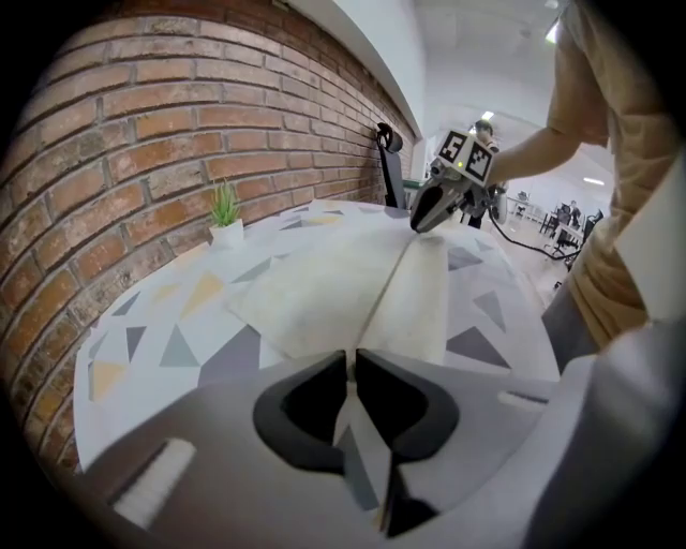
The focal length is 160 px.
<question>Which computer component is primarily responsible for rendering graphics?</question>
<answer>The graphics processing unit (GPU)</answer>
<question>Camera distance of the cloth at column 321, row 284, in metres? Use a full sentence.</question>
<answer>The cloth at column 321, row 284 has a depth from the camera of 0.197 meters.</answer>
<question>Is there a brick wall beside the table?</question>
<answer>Yes, a brick wall runs alongside the table.</answer>
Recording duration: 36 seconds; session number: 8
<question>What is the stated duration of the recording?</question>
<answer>36 seconds</answer>
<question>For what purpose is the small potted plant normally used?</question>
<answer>It is normally used as decoration.</answer>
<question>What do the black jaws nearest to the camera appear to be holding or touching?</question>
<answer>The edge of the pale cloth</answer>
